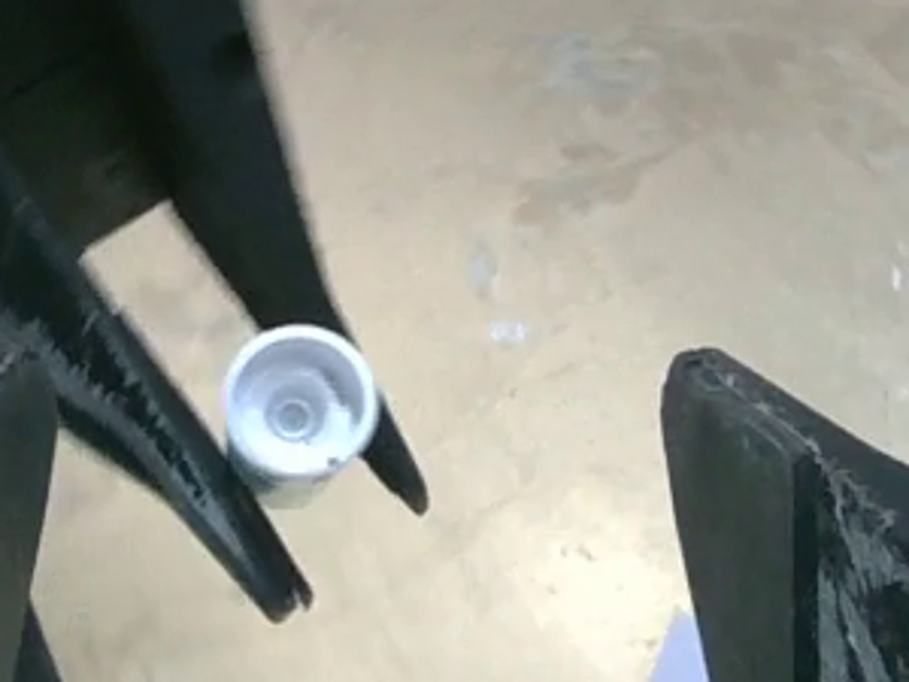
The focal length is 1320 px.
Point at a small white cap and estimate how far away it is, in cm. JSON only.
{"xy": [298, 383], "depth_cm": 18.3}
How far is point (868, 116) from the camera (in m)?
0.558
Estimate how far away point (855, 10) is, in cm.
59.0
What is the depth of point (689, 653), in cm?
46.6
